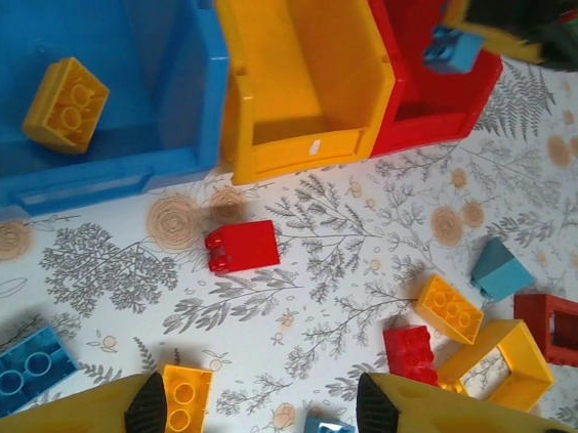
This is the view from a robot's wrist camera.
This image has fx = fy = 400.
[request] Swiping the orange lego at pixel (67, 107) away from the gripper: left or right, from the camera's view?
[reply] left
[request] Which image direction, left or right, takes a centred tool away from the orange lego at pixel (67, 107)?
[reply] right
